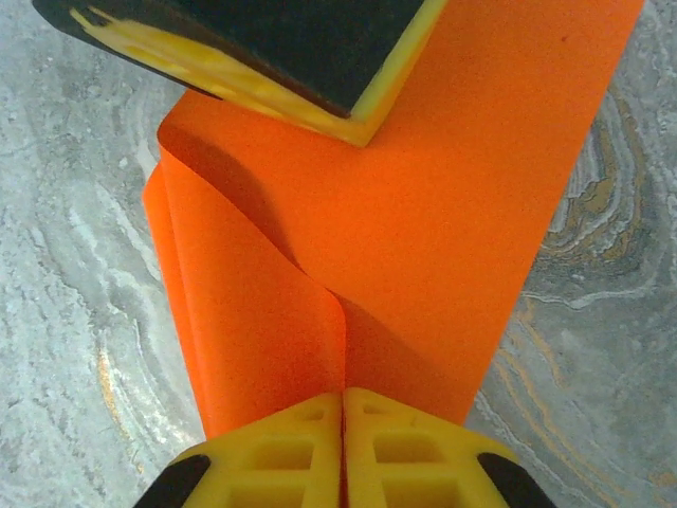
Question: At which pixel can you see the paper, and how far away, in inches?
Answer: (455,233), 4in

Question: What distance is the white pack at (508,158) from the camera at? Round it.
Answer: Not visible

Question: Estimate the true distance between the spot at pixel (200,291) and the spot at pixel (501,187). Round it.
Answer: 3in

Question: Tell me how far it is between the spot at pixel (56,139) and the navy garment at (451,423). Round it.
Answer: Can't see any navy garment

